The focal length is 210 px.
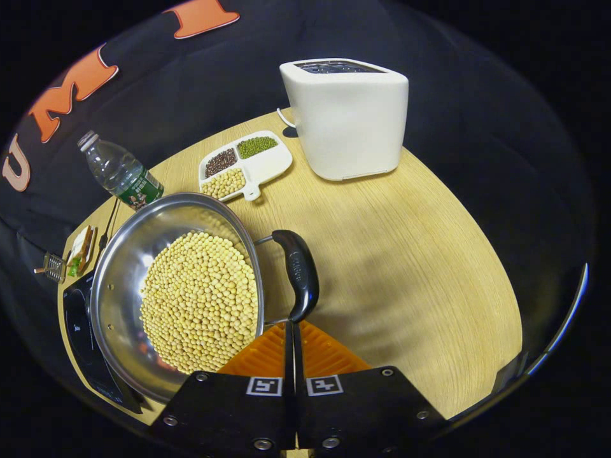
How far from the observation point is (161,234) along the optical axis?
0.228 m

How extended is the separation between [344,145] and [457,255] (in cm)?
18.8

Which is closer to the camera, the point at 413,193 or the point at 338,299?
the point at 338,299

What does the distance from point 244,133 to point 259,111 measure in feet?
0.514

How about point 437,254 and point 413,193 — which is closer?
point 437,254

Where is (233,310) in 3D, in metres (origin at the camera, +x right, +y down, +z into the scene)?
(-0.070, 0.091, 0.176)

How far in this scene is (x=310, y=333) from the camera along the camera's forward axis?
0.369ft

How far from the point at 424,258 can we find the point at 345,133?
16.9cm

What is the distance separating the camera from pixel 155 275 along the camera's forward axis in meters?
0.214

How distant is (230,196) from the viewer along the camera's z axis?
267 mm

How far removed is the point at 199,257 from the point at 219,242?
0.109 ft

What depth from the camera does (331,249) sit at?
0.697ft

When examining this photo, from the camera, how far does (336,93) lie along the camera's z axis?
5.85 inches

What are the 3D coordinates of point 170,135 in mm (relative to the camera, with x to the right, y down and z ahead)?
(-371, -306, 427)

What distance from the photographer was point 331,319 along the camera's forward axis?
0.565 feet

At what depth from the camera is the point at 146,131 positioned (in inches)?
14.75

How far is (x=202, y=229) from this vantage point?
23.1cm

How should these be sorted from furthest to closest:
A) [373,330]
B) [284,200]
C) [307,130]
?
1. [284,200]
2. [307,130]
3. [373,330]

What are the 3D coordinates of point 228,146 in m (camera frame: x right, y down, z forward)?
(-0.146, -0.184, 0.347)

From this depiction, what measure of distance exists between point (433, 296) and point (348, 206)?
0.151 m

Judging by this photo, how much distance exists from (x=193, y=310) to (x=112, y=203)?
0.479 metres

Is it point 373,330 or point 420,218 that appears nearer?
point 373,330

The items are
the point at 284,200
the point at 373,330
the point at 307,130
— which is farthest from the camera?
the point at 284,200
